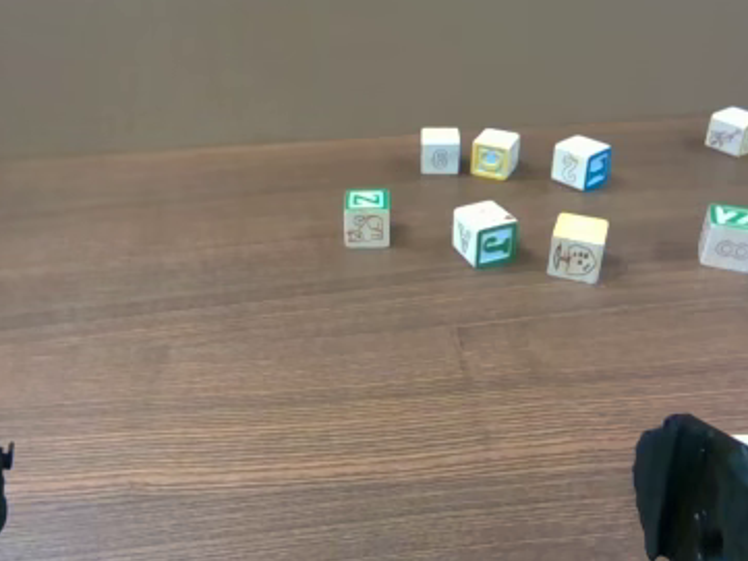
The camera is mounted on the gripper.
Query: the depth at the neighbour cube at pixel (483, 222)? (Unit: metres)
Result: It's about 0.427 metres away.
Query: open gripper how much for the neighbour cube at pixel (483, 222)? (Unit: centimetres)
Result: 3.9 centimetres wide.
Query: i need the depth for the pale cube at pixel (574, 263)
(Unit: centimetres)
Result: Depth: 41.2 centimetres.
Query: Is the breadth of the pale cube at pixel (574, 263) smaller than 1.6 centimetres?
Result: No
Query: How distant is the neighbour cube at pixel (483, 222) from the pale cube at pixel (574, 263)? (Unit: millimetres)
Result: Somewhere around 60 millimetres.
